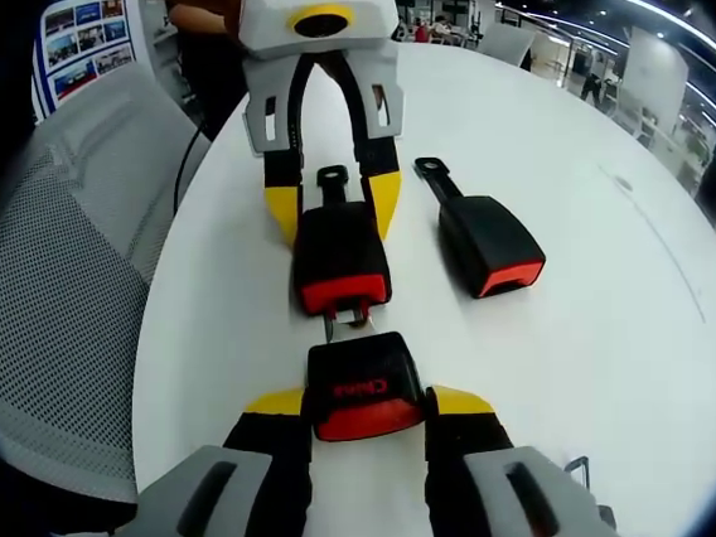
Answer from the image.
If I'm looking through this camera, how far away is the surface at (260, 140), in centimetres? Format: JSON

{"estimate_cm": 14}

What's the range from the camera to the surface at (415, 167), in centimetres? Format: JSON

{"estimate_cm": 25}

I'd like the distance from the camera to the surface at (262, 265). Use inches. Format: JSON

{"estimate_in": 7}

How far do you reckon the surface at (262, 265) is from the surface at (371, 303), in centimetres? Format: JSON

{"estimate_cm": 8}

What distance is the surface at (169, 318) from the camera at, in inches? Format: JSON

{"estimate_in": 6}

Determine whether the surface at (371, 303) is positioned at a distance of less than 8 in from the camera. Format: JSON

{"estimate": true}

